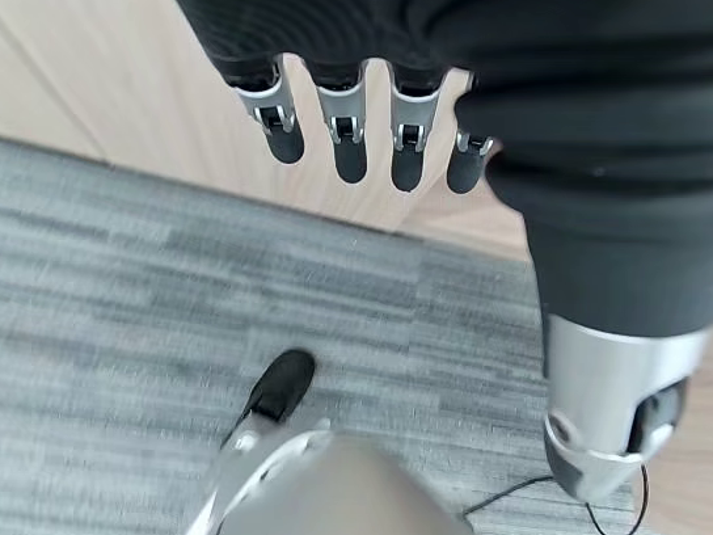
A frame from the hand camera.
From the camera's viewpoint, the farther of the spot at <513, 289> and the spot at <43, 531> is the spot at <513, 289>.
The real-world distance between the spot at <513, 289> and the spot at <354, 396> is approximately 0.352 metres.
Given the spot at <389, 379> and the spot at <641, 392>, the farther one from the lens is the spot at <389, 379>.
Looking through the camera, the spot at <46, 519> is about 0.524 metres away.
